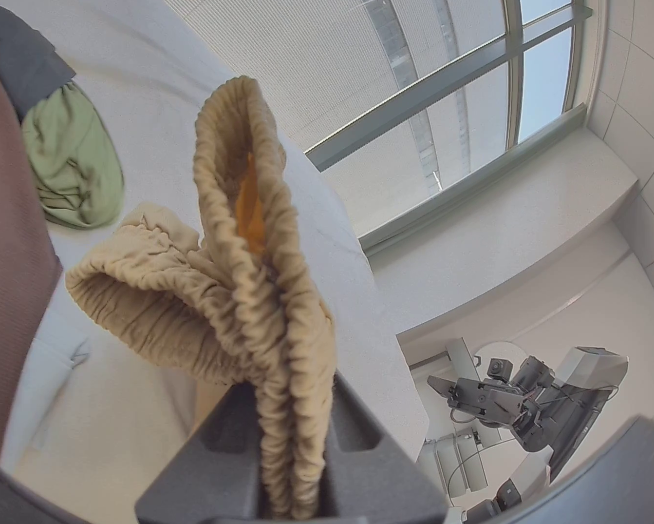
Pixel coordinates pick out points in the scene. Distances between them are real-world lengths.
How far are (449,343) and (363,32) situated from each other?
2.44m

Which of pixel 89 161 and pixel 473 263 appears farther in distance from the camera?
pixel 473 263

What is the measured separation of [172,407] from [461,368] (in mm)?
2464

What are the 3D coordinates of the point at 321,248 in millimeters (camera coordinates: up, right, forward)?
(40, -17, 744)

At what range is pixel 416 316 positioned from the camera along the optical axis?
6.747 ft

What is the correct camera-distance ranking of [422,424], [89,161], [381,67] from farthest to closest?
[381,67] > [422,424] > [89,161]

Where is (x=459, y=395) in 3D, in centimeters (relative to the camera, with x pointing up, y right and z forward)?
(-20.8, 20.9, 35.8)

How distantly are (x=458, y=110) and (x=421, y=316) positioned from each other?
156.1 cm

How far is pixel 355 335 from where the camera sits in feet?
2.19

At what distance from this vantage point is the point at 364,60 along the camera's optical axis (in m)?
1.09

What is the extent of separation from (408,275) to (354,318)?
1529 mm

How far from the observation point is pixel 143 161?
238 mm

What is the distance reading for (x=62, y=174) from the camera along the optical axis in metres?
0.12

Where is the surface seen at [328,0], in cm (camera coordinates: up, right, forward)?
(114.4, 6.1, 76.8)

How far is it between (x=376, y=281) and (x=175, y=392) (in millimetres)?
2121

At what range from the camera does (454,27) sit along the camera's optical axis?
1013mm

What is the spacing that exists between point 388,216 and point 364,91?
3.944 feet

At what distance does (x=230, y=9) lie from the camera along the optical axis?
665mm

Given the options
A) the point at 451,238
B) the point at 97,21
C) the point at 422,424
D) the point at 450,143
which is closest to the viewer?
the point at 97,21

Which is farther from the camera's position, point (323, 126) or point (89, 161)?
point (323, 126)

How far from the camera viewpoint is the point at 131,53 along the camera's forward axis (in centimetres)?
25.2

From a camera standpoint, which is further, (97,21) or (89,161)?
(97,21)

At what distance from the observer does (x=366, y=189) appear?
189.2 centimetres
